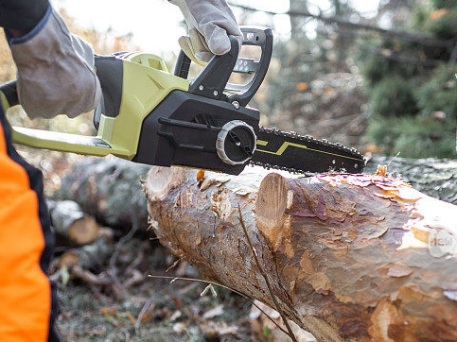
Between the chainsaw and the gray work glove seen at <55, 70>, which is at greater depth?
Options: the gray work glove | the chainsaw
the chainsaw
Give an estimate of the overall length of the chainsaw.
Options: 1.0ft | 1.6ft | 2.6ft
2.6ft
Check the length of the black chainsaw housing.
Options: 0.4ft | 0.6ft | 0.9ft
0.9ft
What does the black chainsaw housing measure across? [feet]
0.6ft.
